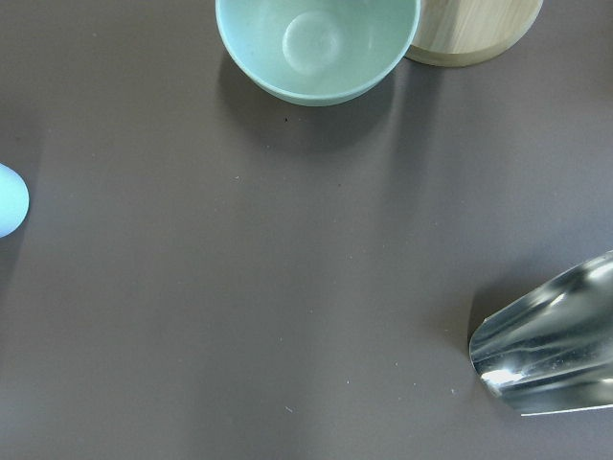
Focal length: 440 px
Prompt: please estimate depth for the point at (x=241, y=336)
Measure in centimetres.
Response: 32.8cm

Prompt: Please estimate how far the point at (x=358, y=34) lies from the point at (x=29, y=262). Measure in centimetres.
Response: 30.5cm

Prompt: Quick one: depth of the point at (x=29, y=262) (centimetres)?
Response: 33.8cm

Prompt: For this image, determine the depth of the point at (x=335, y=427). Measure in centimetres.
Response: 32.0cm

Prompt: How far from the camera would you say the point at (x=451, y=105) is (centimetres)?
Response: 34.1cm

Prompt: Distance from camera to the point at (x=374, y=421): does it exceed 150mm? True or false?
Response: true

